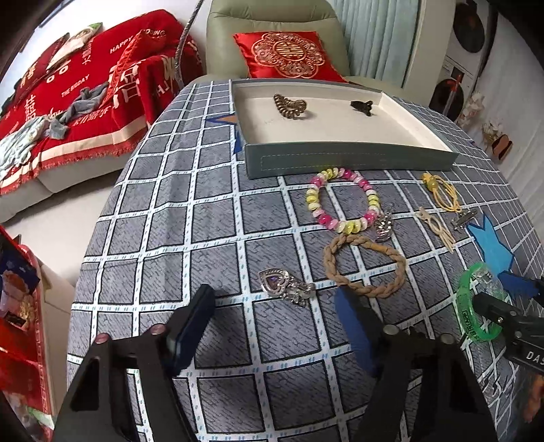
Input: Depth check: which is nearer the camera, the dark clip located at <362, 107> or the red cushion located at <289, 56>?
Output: Closer: the dark clip
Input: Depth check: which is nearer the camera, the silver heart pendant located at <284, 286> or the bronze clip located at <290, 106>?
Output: Closer: the silver heart pendant
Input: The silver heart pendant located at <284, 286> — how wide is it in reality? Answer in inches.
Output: Maybe 0.6 in.
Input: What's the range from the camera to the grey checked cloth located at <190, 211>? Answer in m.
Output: That's 0.159 m.
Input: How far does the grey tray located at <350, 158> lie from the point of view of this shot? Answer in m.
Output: That's 0.178 m.
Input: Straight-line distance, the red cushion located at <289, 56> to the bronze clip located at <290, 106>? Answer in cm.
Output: My estimate is 68.8 cm.
